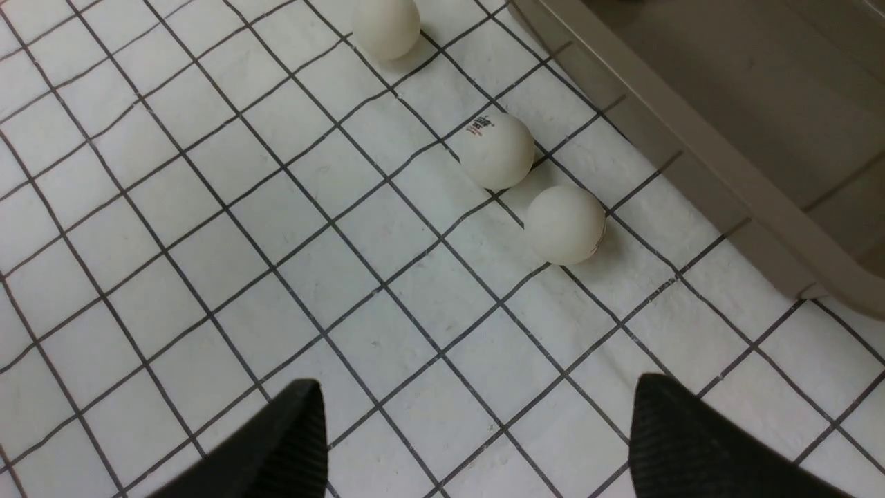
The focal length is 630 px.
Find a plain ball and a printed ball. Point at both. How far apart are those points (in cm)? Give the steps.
Plain ball: pixel (567, 213), depth ≈ 30.0 cm
Printed ball: pixel (496, 153), depth ≈ 31.5 cm
Offset across the image ≈ 4.6 cm
Depth offset = 31.5 - 30.0 = 1.5 cm
Straight-line distance = √(offset across the image² + depth offset²) = √(4.6² + 1.5²) = 4.8 cm
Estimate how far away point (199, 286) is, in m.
0.337
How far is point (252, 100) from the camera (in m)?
0.379
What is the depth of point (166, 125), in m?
0.376
